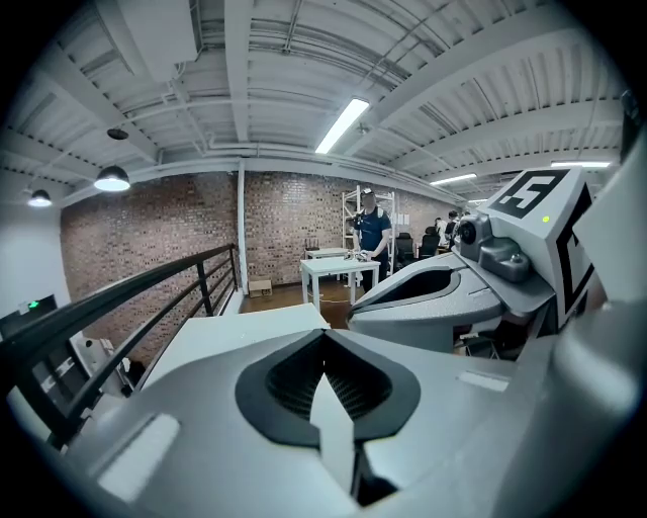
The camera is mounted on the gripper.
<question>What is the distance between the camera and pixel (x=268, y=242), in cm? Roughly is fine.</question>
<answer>288cm.</answer>
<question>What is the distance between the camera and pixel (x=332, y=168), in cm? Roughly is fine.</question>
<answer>313cm.</answer>
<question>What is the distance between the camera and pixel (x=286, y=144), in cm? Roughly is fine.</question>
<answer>260cm.</answer>
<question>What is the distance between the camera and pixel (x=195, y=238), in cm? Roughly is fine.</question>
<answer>236cm.</answer>
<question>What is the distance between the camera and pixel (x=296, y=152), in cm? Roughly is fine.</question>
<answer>243cm.</answer>
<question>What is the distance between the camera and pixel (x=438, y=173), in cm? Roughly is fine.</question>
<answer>371cm.</answer>
